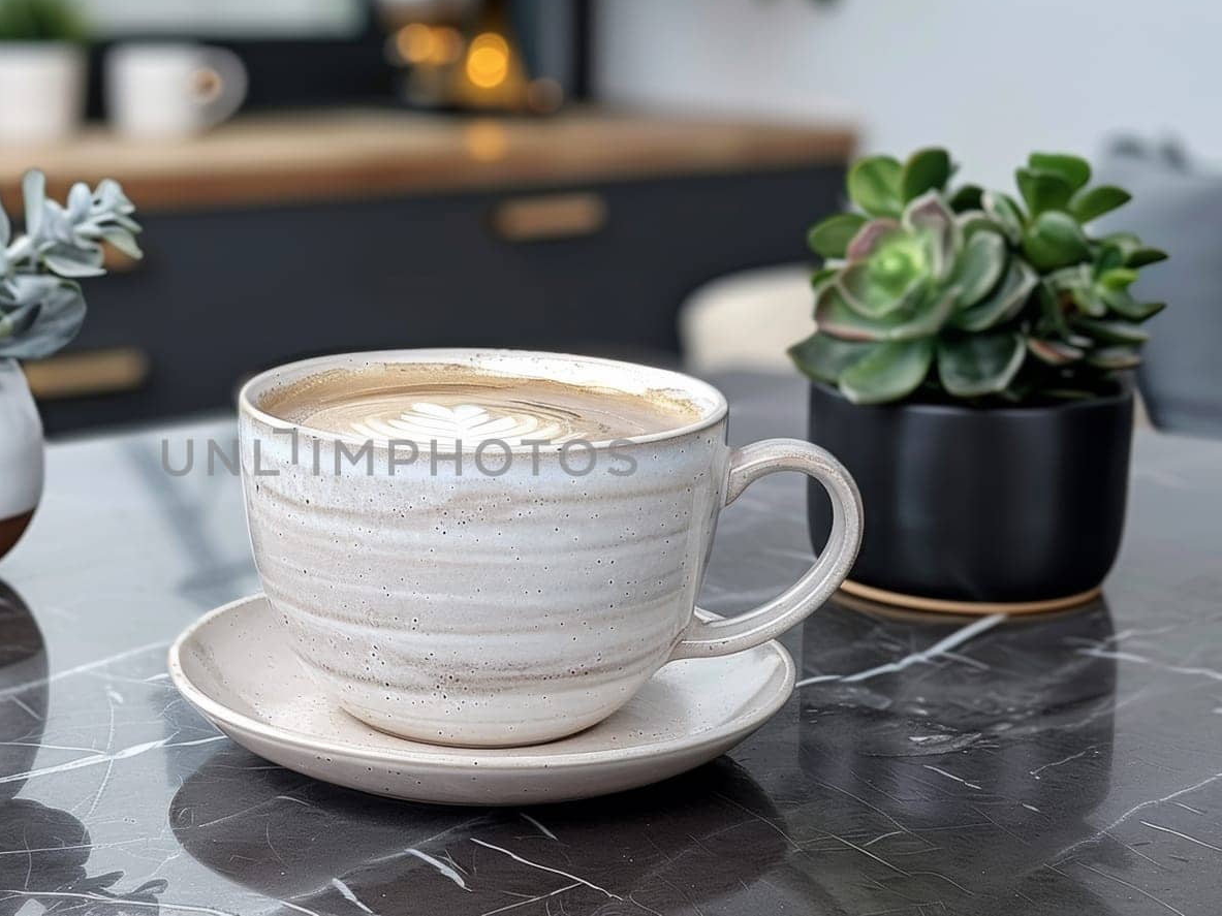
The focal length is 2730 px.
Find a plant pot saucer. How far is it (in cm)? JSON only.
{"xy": [968, 604], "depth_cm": 79.6}
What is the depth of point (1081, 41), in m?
1.902
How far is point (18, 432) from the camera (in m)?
0.824
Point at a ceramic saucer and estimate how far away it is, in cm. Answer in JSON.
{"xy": [401, 767], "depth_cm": 63.8}
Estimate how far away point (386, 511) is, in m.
0.637
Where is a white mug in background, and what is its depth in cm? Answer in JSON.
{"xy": [171, 89], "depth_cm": 199.6}
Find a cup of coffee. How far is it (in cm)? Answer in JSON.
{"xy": [502, 533], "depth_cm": 63.4}
